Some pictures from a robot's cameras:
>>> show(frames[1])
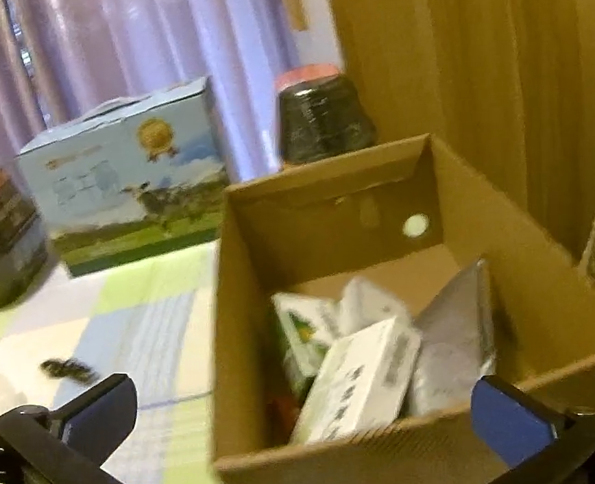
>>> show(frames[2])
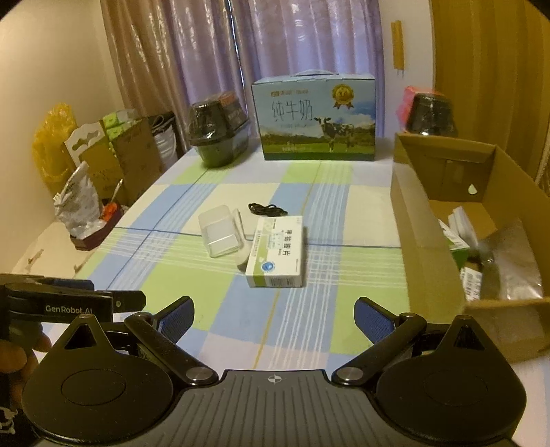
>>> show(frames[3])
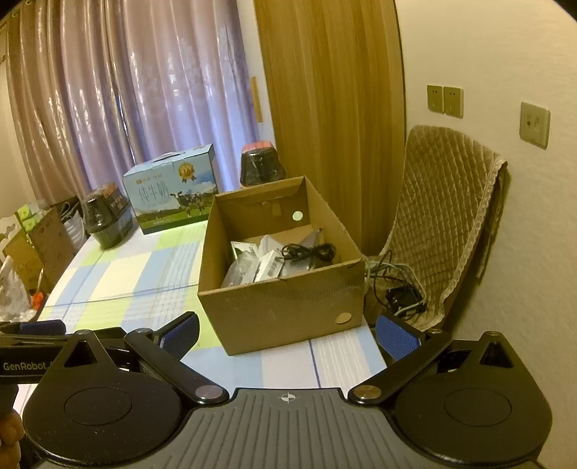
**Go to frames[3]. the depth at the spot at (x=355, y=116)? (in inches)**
approximately 32.9 inches

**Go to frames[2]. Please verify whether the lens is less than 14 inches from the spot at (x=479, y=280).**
yep

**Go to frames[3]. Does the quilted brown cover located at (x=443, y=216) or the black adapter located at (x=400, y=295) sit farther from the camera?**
the black adapter

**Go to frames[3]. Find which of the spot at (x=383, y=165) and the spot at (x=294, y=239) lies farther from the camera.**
the spot at (x=383, y=165)

